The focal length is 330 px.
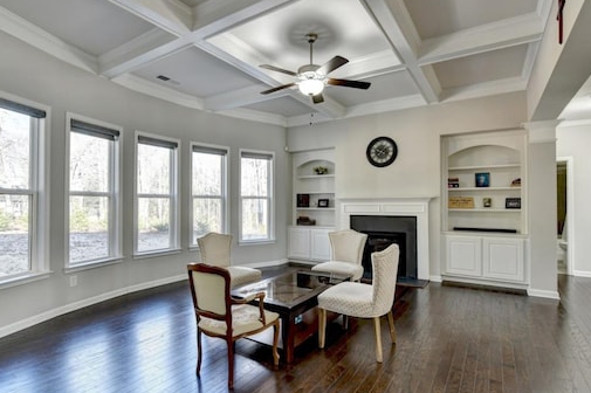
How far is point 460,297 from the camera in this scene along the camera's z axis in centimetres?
458

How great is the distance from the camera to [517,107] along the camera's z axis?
16.0 feet

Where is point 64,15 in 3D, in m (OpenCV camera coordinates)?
(-2.27, -1.77, 3.18)

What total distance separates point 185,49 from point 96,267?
300 centimetres

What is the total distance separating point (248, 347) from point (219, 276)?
1086 mm

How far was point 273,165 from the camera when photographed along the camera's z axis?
6830 millimetres

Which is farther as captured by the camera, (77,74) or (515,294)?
(515,294)

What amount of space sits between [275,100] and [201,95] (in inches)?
49.5

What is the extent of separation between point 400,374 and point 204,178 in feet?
14.8

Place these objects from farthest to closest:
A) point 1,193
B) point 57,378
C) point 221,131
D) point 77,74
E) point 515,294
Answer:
1. point 221,131
2. point 515,294
3. point 77,74
4. point 1,193
5. point 57,378

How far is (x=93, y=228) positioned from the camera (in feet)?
14.2

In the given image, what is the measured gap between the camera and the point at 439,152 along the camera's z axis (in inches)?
215

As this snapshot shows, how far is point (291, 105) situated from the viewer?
6.11 m

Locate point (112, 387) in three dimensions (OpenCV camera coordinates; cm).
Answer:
(-133, 139, 233)

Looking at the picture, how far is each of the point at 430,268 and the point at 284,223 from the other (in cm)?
299

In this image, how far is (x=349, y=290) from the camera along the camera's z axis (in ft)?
10.4

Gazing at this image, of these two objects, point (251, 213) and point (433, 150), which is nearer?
point (433, 150)

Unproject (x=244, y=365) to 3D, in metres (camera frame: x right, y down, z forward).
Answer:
(-0.43, 1.41, 2.69)

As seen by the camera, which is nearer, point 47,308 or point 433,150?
point 47,308

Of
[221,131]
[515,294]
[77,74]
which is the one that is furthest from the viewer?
[221,131]

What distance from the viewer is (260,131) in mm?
6652

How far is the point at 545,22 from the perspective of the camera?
3143 millimetres

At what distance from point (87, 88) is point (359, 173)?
178 inches
